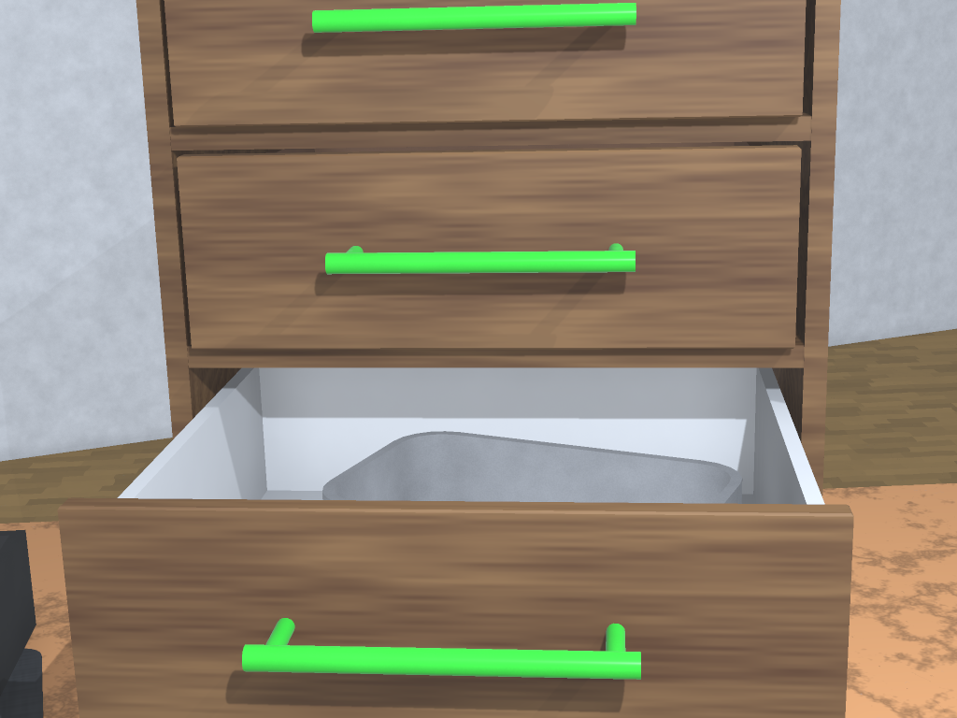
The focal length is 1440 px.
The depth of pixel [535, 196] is 30.1 in.
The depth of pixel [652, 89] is 29.3 in.
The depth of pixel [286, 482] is 36.7 in.
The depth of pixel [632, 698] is 24.0 in.
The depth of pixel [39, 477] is 152.5 in.
